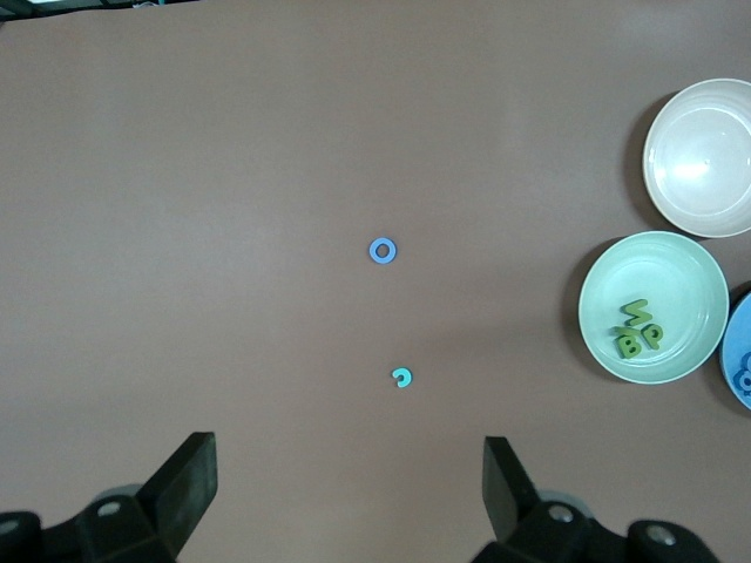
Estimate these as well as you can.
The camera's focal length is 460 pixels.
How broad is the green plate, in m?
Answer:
0.192 m.
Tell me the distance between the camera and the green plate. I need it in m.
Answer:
0.598 m.
